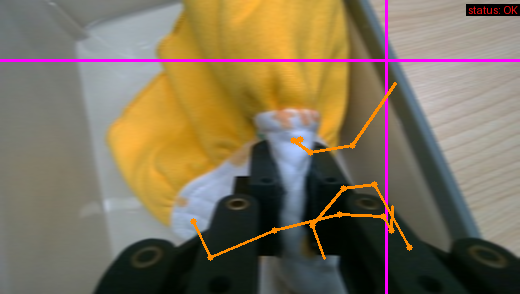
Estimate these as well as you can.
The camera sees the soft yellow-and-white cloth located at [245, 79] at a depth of 8 centimetres.
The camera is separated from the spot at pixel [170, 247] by 6 centimetres.
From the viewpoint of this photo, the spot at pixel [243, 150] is 12 centimetres away.
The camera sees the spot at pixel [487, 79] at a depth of 21 centimetres.
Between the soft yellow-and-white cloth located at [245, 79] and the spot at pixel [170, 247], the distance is 5 centimetres.
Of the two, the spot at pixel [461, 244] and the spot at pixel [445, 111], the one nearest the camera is the spot at pixel [461, 244].
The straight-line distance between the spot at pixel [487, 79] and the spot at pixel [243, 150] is 22 centimetres.
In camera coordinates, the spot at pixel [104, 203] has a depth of 19 centimetres.
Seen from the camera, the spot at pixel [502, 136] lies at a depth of 20 centimetres.
